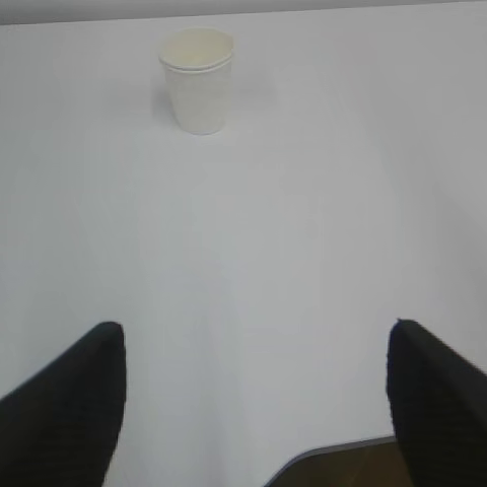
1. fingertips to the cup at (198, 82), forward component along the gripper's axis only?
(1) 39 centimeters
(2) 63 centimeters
1
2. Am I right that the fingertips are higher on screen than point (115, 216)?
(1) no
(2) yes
1
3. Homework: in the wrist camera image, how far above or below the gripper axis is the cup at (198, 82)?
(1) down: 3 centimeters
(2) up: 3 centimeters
2
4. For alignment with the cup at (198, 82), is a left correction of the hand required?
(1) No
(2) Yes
2
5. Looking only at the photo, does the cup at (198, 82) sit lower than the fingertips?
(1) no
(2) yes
1
